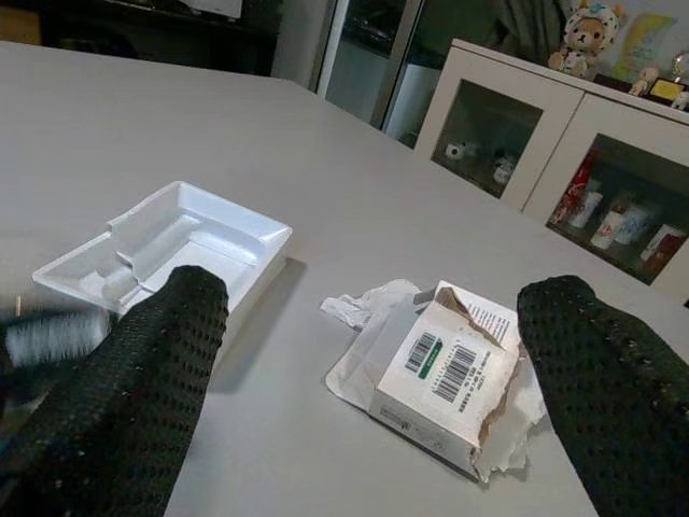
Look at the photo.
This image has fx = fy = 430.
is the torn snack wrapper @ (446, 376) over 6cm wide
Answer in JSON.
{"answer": true}
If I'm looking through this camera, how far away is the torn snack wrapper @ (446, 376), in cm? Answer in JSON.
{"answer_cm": 22.9}
